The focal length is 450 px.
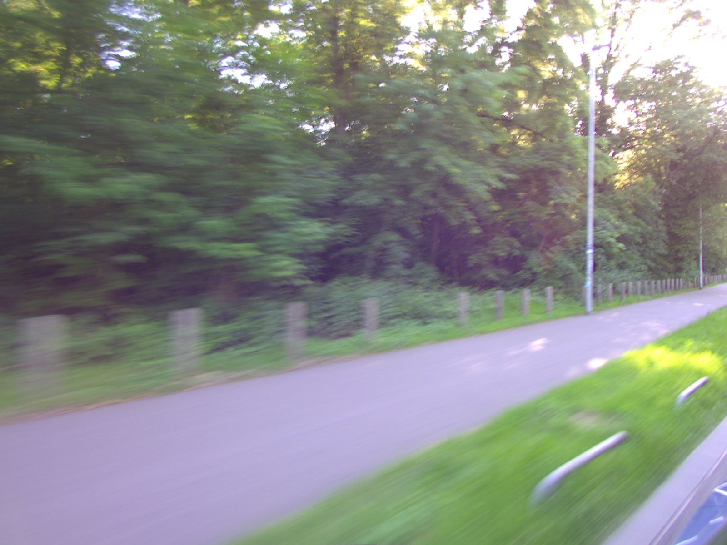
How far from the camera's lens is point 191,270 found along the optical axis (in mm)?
8572

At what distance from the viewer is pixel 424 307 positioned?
10.7 m

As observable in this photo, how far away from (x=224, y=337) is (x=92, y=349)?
1.91 metres

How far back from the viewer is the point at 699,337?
943 centimetres

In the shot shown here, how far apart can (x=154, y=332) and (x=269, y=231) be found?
2516 millimetres

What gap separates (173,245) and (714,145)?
36.2 m

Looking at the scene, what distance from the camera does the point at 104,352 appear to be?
6577 millimetres

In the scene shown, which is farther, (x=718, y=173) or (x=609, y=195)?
(x=718, y=173)

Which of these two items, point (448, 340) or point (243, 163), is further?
point (448, 340)

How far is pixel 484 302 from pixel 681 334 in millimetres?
4835

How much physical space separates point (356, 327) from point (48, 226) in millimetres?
6135

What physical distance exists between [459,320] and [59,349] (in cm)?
760

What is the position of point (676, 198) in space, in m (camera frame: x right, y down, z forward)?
(23.00, -5.26, 32.89)

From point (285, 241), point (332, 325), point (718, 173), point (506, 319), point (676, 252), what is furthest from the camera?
point (676, 252)

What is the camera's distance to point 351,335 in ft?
30.1

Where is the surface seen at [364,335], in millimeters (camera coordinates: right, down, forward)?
(16, 1122, 8281)

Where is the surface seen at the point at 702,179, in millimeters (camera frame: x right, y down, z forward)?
(22710, -6023, 29983)

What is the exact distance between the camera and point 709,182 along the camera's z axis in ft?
104

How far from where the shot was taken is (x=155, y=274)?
989cm

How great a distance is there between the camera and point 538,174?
1786 centimetres

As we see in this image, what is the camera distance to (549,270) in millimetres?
18141

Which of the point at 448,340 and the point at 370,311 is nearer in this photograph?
the point at 370,311

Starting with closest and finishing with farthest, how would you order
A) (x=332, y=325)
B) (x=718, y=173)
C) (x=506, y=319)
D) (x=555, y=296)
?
1. (x=332, y=325)
2. (x=506, y=319)
3. (x=555, y=296)
4. (x=718, y=173)
